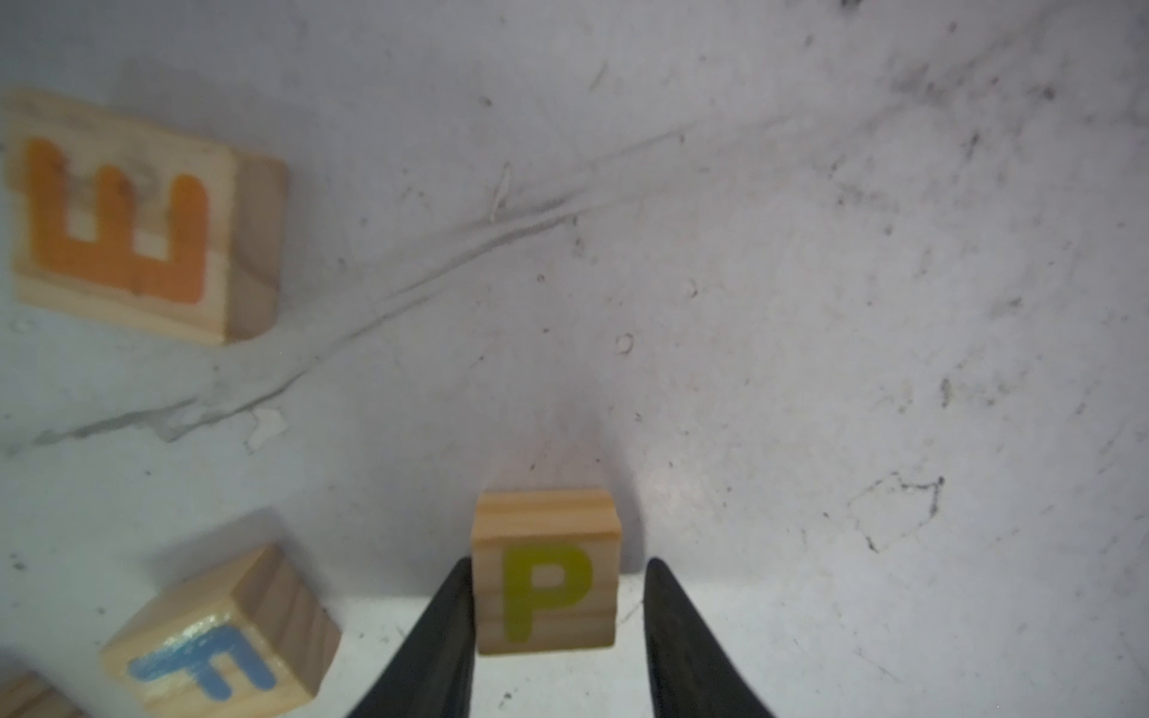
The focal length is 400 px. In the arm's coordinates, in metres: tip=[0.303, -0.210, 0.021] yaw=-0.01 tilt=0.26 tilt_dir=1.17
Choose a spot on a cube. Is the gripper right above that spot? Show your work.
Cube: pixel (544, 537)
Spot straight below the gripper: (565, 582)
Gap right in the picture ≈ -0.005 m
Gap up in the picture ≈ 0.020 m
Picture right, in the arm's axes = (cos(yaw), sin(yaw)) = (cos(-0.01), sin(-0.01)) = (1.000, -0.010)
Picture up, in the arm's axes = (-sin(yaw), cos(yaw)) = (0.010, 1.000)
Move = gap right × picture right + gap up × picture up = -0.005 × (1.000, -0.010) + 0.020 × (0.010, 1.000) = (-0.005, 0.020) m
New position = tip + move = (0.303, -0.210) + (-0.005, 0.020) = (0.298, -0.190) m
Distance to move = √((-0.005)² + 0.020²) = 0.021 m
Lined up (within 0.02 m)? 0.021 ≥ 0.02, so no
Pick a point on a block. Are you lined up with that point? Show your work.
Block: pixel (145, 210)
Spot straight below the gripper: (565, 582)
Gap right in the picture ≈ -0.065 m
Gap up in the picture ≈ 0.077 m
Picture right, in the arm's axes = (cos(yaw), sin(yaw)) = (cos(-0.01), sin(-0.01)) = (1.000, -0.010)
Picture up, in the arm's axes = (-sin(yaw), cos(yaw)) = (0.010, 1.000)
Move = gap right × picture right + gap up × picture up = -0.065 × (1.000, -0.010) + 0.077 × (0.010, 1.000) = (-0.064, 0.078) m
New position = tip + move = (0.303, -0.210) + (-0.064, 0.078) = (0.239, -0.132) m
Distance to move = √((-0.064)² + 0.078²) = 0.101 m
Lined up (within 0.02 m)? 0.101 ≥ 0.02, so no
